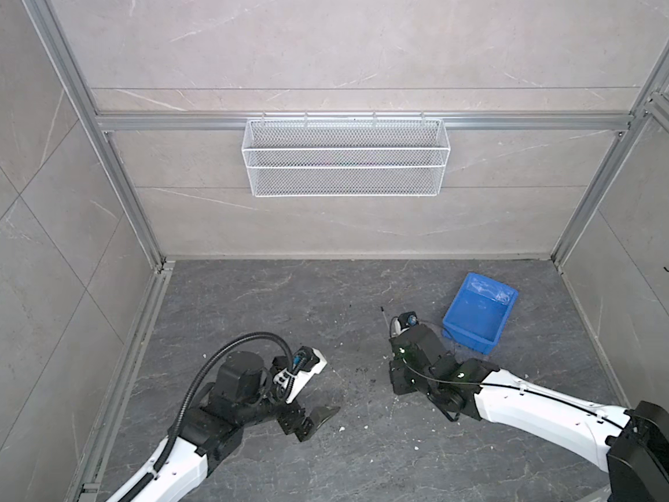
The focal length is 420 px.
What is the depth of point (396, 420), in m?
0.923
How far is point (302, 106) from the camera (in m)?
0.932
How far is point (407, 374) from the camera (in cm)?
76.3
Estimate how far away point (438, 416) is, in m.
0.926
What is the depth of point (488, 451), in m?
0.882
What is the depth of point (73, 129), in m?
0.890
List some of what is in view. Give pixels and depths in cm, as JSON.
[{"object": "white wire mesh basket", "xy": [276, 164], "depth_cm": 90.1}]
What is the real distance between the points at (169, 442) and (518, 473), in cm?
68.0
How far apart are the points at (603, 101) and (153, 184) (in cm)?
108.1
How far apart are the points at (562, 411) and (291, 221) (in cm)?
86.5
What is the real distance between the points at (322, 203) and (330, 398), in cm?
50.8
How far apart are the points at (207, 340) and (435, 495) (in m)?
0.633
